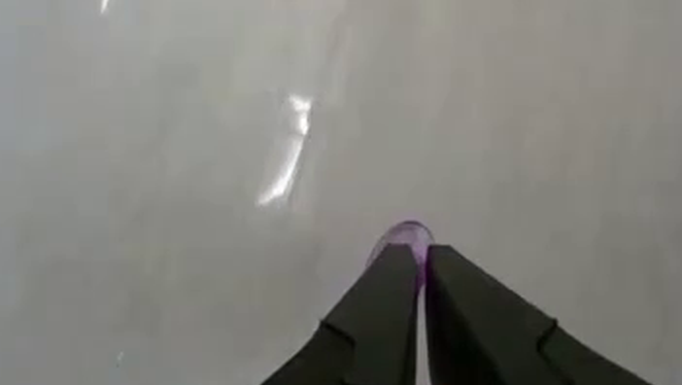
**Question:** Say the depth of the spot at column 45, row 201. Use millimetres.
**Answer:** Around 181 millimetres.

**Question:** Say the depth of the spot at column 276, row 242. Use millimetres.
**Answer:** Around 196 millimetres.

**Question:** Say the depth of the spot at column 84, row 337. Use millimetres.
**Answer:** Around 182 millimetres.

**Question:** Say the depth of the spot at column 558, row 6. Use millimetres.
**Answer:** Around 222 millimetres.

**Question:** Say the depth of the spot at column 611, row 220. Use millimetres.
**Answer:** Around 223 millimetres.

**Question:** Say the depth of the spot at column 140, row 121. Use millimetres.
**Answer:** Around 188 millimetres.

